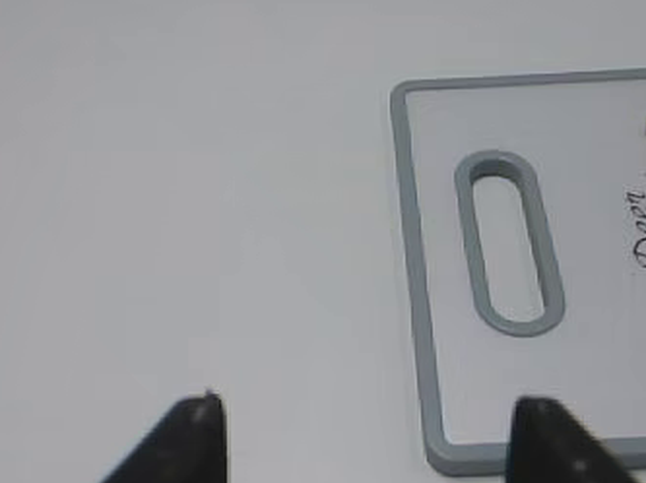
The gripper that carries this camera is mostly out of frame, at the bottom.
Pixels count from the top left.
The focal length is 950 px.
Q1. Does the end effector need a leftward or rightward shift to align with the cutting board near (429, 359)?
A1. right

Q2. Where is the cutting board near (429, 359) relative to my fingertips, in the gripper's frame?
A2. right: 3.1 centimetres / down: 12.6 centimetres / forward: 25.5 centimetres

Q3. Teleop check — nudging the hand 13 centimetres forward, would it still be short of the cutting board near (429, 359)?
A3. yep

